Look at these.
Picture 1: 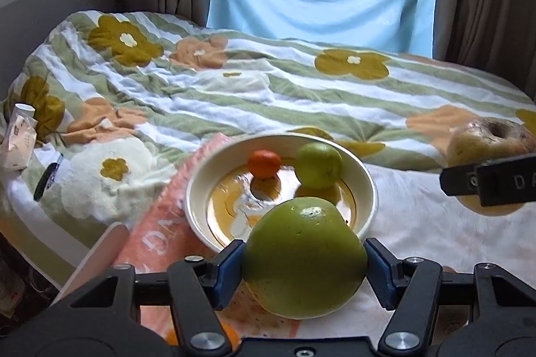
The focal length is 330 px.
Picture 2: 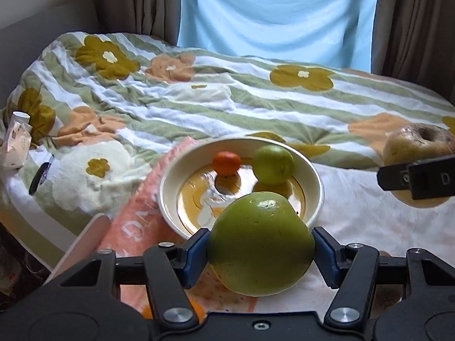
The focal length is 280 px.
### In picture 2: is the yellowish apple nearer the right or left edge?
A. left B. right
B.

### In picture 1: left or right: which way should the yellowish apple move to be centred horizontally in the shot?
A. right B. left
B.

